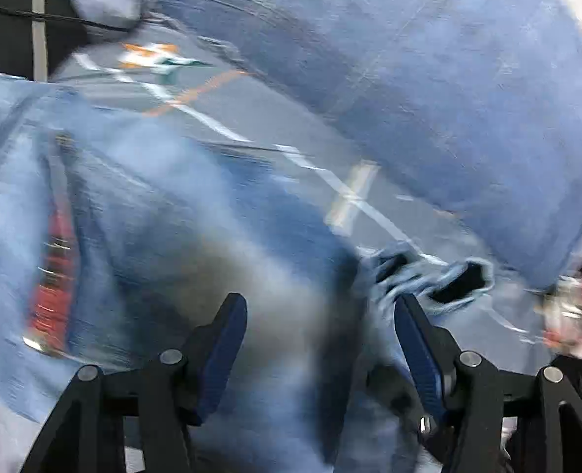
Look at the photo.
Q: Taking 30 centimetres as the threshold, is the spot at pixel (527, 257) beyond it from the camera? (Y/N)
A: Y
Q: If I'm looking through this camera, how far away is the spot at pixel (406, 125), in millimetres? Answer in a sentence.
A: The distance from the camera to the spot at pixel (406, 125) is 373 millimetres.
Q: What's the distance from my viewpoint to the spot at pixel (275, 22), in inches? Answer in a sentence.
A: The spot at pixel (275, 22) sits 12 inches from the camera.
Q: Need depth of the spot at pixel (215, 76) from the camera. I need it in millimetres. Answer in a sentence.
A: The range from the camera to the spot at pixel (215, 76) is 312 millimetres.
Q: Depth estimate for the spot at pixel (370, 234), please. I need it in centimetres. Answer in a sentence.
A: The camera is separated from the spot at pixel (370, 234) by 33 centimetres.
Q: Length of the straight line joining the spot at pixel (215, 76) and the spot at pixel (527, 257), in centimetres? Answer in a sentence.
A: The spot at pixel (527, 257) lies at a distance from the spot at pixel (215, 76) of about 70 centimetres.
